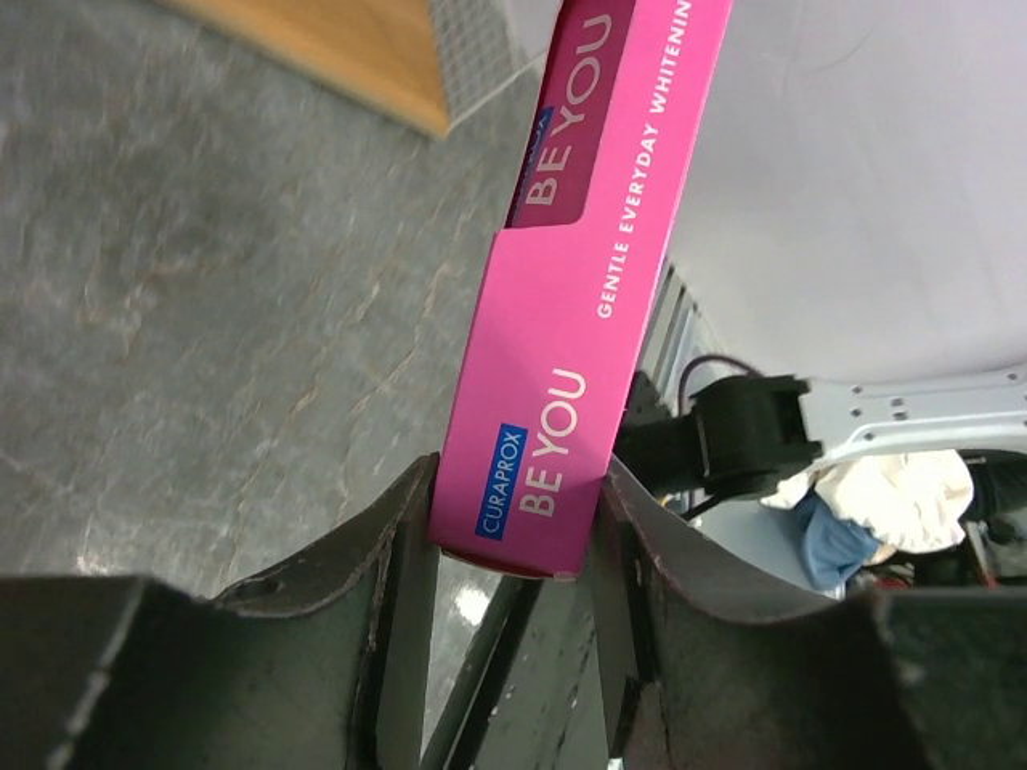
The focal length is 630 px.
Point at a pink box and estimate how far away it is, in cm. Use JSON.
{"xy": [575, 260], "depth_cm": 12.1}
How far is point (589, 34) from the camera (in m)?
0.125
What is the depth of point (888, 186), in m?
0.620
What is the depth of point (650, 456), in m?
0.496
